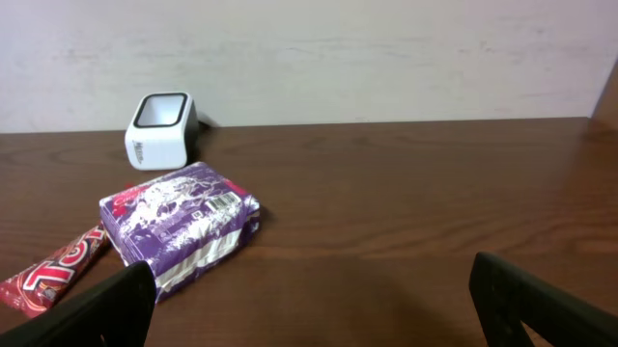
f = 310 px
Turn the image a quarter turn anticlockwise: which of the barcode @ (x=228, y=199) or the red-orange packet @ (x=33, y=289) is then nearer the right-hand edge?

The red-orange packet.

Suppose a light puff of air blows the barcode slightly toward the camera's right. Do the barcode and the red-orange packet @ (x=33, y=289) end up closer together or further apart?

Further apart.

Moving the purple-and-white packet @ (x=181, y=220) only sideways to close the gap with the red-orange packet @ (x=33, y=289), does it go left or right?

Left.

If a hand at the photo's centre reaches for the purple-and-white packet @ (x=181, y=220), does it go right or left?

Left.

